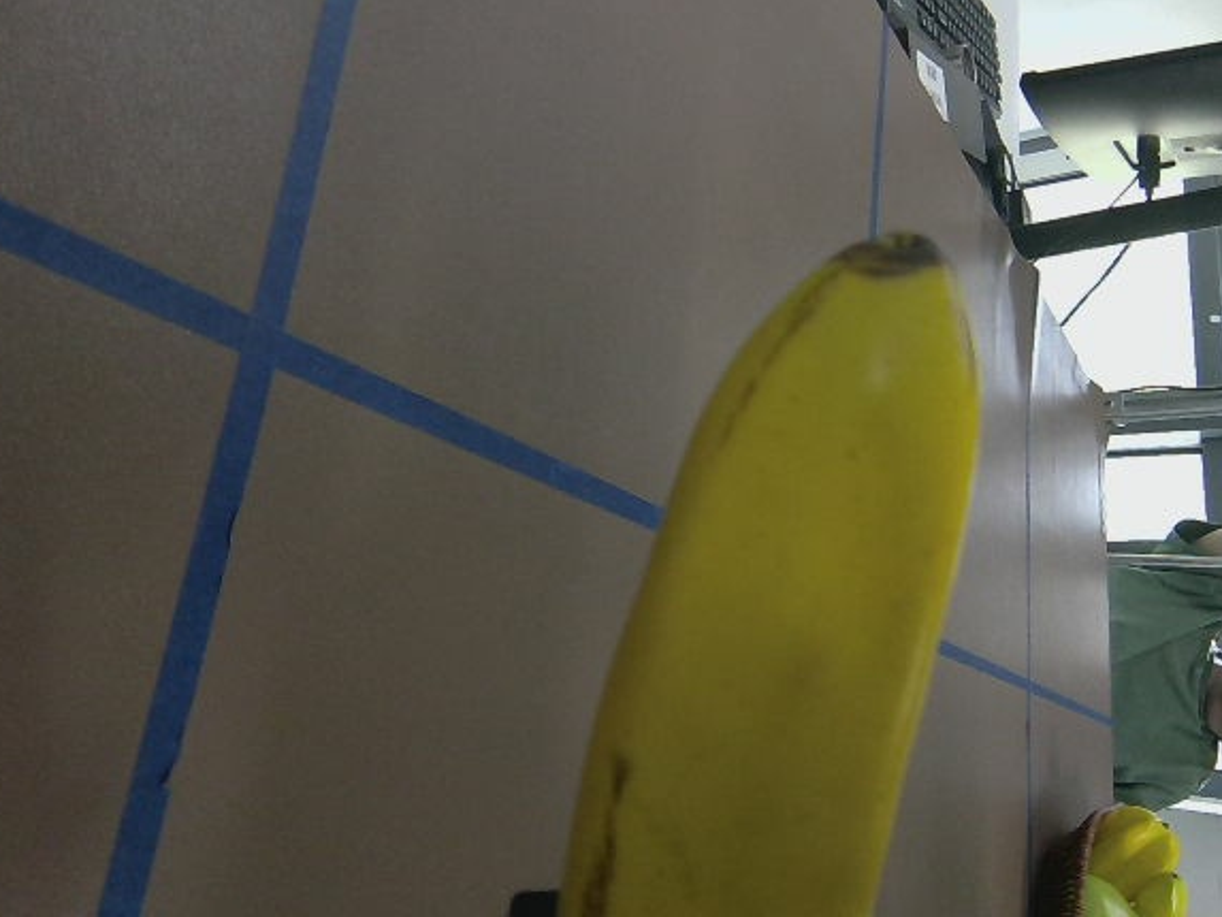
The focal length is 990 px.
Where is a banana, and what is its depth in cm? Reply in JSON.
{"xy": [770, 672], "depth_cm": 11.1}
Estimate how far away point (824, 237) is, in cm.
55.6
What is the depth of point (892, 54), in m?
0.673
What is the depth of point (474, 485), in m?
0.309
